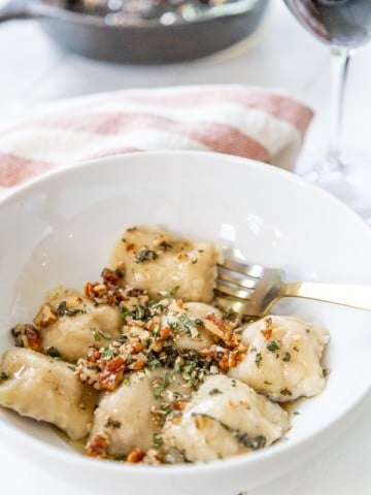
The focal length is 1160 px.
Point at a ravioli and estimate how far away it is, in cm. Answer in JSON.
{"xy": [225, 422], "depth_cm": 47.5}
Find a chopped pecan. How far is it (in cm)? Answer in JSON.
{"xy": [112, 372], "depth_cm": 50.9}
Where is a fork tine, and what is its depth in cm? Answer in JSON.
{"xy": [243, 268], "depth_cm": 58.0}
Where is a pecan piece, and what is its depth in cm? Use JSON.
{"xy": [27, 336], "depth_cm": 53.6}
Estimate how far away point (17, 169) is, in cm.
64.3
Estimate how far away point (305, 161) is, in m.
0.71
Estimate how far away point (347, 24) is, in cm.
60.8
